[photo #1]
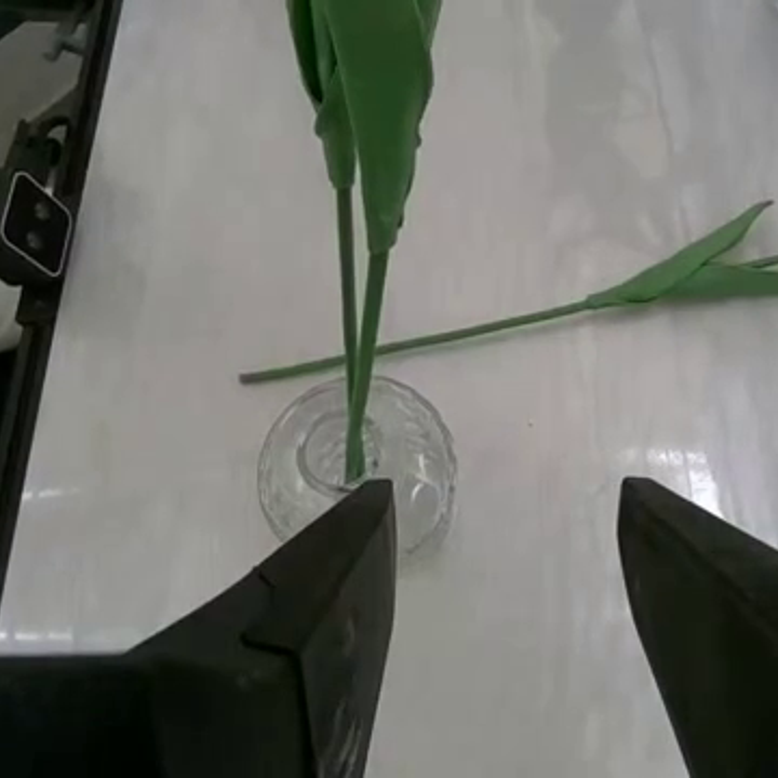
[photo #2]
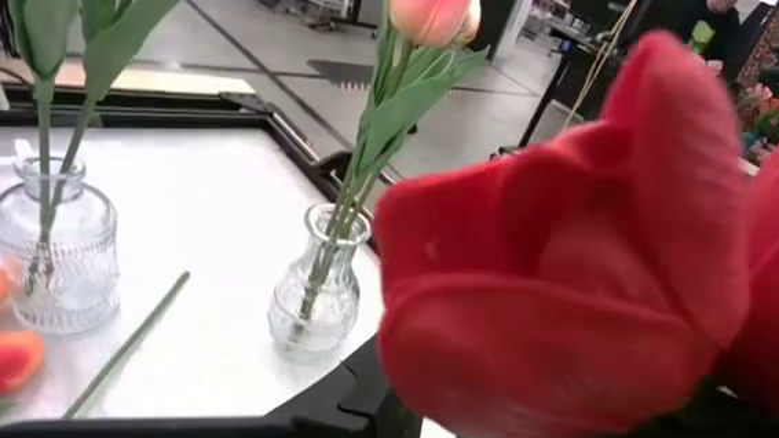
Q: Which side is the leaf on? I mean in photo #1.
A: right
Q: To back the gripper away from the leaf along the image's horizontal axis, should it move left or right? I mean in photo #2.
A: right
